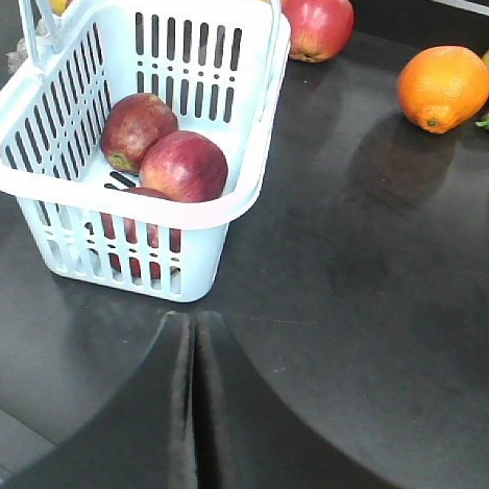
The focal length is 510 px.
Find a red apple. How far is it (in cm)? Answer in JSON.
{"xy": [185, 166], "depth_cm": 44.9}
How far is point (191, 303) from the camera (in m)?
0.44
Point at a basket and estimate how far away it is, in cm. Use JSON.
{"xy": [205, 50], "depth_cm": 52.3}
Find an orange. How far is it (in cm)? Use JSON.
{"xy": [443, 84], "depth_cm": 55.6}
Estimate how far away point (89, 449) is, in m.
0.06
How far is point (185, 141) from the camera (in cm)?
46.1
